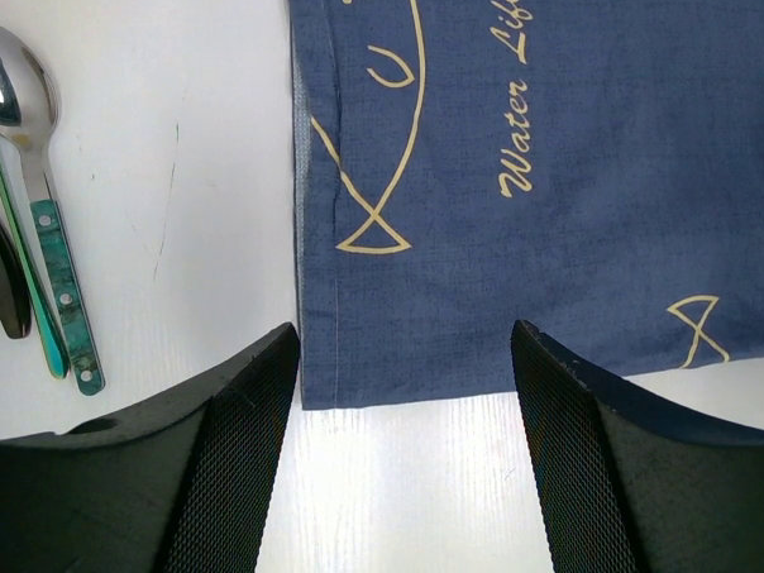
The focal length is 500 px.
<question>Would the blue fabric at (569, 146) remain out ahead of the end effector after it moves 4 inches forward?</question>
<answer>yes</answer>
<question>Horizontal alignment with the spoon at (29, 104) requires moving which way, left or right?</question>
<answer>left</answer>
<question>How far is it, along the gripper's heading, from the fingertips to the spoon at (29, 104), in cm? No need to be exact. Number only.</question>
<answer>17</answer>
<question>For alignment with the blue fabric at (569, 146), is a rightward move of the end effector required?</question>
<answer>yes</answer>
